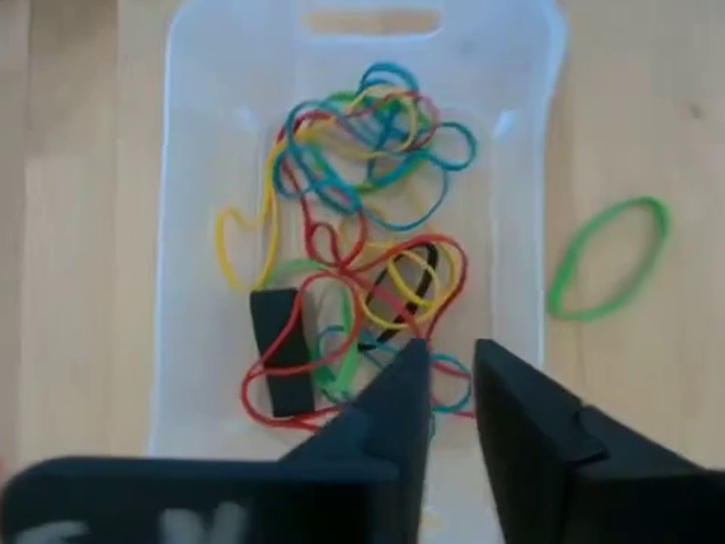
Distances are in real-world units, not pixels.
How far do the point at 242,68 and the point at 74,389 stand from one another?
7.23 inches

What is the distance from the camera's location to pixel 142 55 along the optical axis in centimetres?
26.4

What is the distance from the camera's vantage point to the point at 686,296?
230 mm

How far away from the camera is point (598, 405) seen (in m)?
0.23

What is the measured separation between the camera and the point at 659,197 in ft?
0.77

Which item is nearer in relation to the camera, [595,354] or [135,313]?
[595,354]

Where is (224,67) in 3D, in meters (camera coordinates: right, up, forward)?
(-0.072, 0.107, 0.260)

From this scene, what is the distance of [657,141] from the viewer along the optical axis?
238 mm

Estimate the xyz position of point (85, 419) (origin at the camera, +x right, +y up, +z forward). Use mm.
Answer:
(-137, -73, 249)

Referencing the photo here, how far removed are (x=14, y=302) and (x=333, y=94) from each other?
0.19 metres

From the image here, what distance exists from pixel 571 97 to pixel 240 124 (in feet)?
0.56

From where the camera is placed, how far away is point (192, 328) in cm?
24.9

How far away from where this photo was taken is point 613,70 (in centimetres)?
24.3

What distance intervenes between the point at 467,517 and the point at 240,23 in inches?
9.74

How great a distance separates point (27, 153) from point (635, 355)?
32.6cm

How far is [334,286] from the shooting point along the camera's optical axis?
239 millimetres

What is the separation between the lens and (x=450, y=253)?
0.775ft

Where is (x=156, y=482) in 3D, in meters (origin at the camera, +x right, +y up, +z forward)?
(-0.015, -0.015, 0.036)

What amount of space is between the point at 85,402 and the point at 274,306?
0.11 metres

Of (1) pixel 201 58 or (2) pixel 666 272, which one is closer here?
(2) pixel 666 272
